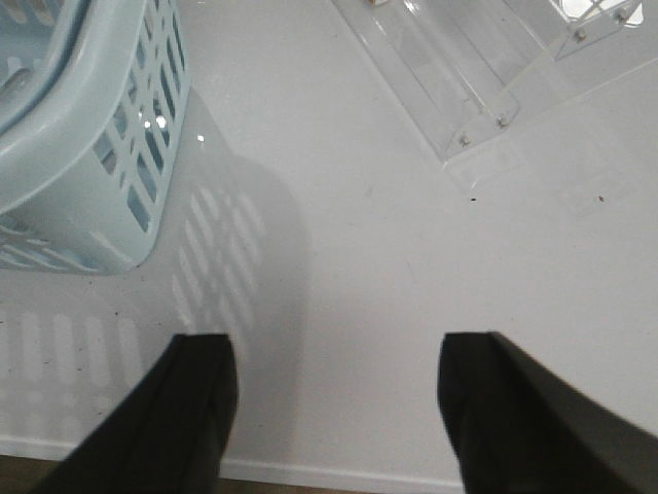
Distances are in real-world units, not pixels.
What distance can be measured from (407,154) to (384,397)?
165 millimetres

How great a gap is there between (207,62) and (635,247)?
32.7 cm

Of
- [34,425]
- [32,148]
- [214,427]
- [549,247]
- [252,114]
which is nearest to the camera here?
[214,427]

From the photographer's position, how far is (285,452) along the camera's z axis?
0.29m

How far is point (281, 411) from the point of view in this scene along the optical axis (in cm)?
29.4

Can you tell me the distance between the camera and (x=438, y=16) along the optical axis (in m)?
0.40

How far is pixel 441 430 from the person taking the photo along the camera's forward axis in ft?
0.96

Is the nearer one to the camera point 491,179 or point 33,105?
point 33,105

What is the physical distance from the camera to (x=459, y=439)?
10.0cm

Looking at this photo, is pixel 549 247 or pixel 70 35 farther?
pixel 549 247

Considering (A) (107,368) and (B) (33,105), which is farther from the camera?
(A) (107,368)

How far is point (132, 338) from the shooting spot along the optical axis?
307mm

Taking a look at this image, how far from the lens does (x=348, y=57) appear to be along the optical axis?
388 mm

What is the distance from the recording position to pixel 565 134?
14.47 inches

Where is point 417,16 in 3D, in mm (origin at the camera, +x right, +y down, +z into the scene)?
(73, -173, 404)

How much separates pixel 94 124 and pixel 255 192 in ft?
0.61

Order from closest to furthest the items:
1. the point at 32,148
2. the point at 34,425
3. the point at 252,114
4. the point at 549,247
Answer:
the point at 32,148 < the point at 34,425 < the point at 549,247 < the point at 252,114

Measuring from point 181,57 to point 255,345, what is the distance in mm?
191

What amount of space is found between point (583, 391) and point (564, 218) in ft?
0.37

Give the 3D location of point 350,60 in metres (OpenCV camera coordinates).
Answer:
(0.019, -0.133, 0.387)

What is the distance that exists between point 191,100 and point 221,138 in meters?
0.04

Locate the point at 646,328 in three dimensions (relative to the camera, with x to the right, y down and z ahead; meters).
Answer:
(0.200, 0.058, 0.318)

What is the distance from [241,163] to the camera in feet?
1.16
